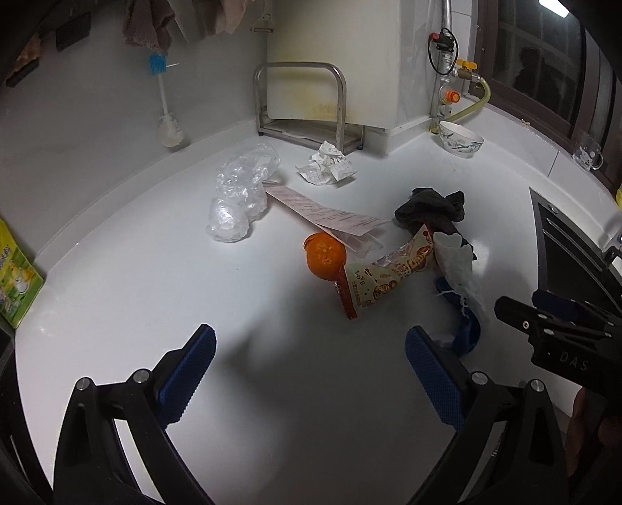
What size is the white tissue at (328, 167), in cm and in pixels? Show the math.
Actual size ~ 6.0 cm
Edges: (311, 183), (343, 154)
Size in pixels = sqrt((343 - 311)**2 + (183 - 154)**2) = 43 px
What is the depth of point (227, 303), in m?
0.20
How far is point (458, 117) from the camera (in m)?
0.45
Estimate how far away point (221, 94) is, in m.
0.35
